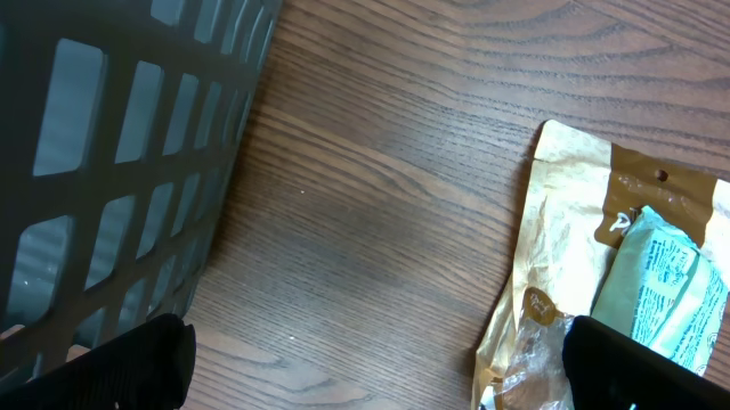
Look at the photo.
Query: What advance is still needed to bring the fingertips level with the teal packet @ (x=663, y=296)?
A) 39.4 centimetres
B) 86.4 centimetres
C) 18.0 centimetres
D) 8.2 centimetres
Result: D
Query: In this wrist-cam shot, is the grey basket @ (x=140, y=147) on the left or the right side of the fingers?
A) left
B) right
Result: A
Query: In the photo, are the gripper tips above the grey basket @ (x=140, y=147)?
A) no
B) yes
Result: A
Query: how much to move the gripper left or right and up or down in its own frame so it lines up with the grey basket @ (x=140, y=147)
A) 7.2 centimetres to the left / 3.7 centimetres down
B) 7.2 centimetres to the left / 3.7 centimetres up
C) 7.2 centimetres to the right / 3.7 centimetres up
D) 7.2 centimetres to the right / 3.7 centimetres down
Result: B
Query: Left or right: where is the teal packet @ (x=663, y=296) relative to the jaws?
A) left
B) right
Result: B
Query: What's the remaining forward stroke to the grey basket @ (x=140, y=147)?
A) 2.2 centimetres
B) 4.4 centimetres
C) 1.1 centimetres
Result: B
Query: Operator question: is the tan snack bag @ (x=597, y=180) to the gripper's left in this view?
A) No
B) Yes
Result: A
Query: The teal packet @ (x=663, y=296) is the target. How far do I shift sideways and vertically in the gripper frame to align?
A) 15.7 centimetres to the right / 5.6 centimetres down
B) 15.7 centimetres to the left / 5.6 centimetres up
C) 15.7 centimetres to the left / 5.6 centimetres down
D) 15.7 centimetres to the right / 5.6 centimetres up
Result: A
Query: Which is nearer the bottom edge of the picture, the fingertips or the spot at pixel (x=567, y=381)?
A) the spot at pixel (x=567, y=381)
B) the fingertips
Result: A
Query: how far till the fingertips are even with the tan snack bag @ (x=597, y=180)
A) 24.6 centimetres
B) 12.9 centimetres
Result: B
